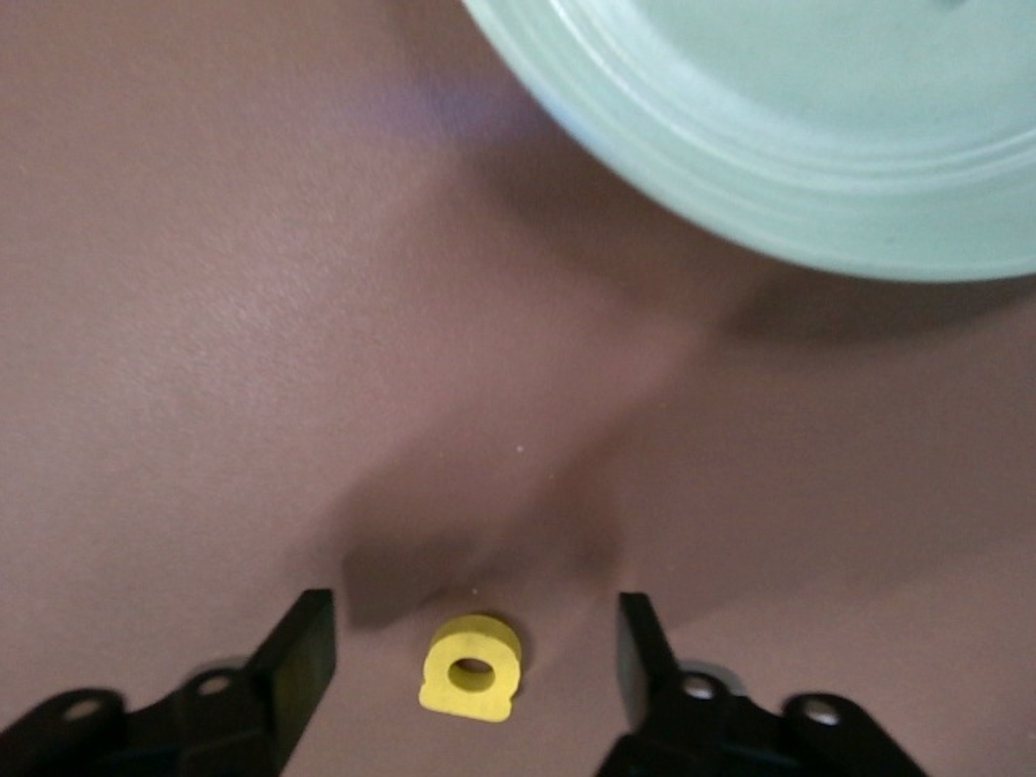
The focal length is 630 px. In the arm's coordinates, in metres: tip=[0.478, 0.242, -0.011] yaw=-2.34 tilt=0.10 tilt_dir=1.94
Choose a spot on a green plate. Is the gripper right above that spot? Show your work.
Green plate: at (844, 136)
Spot straight below the gripper: (480, 619)
Offset right in the image ≈ 0.078 m
Offset up in the image ≈ 0.116 m
Image right, in the arm's axes = (cos(yaw), sin(yaw)) = (cos(-2.34), sin(-2.34)) = (-0.696, -0.718)
Image up, in the arm's axes = (-sin(yaw), cos(yaw)) = (0.718, -0.696)
Move = offset right · image right + offset up · image up = 0.078 · (-0.696, -0.718) + 0.116 · (0.718, -0.696) = (0.029, -0.137) m
New position = tip + move = (0.478, 0.242) + (0.029, -0.137) = (0.507, 0.105) m
Length of the move = √(0.029² + (-0.137)²) = 0.140 m
Lined up (within 0.02 m)? 0.140 ≥ 0.02, so no
